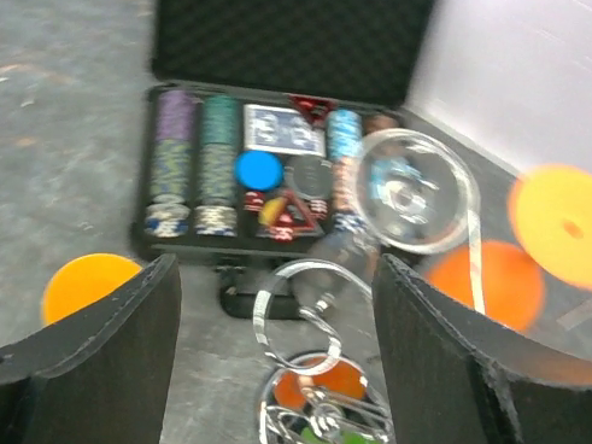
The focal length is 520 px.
Question: What's the z-distance of the surface at (160, 12) from the camera?
[A] 0.28 m [B] 0.07 m [C] 0.58 m [D] 0.14 m
Answer: C

Question: distance from camera to the surface at (400, 99)?
[A] 2.97 m [B] 0.68 m [C] 1.42 m [D] 0.33 m
Answer: B

Question: What's the depth to the surface at (444, 314)?
[A] 0.06 m [B] 0.10 m
Answer: B

Question: Is the surface at (193, 109) more in the foreground than the surface at (533, 244)?
[A] No [B] Yes
Answer: A

Question: Estimate depth: the surface at (101, 227).
[A] 0.58 m [B] 0.30 m
Answer: A

Question: Could you estimate how far the surface at (48, 392) is from the camera?
[A] 0.11 m [B] 0.06 m
Answer: B

Question: Please compute the straight-line distance between the surface at (160, 12) and the surface at (193, 109).
[A] 0.11 m [B] 0.07 m [C] 0.05 m
Answer: A

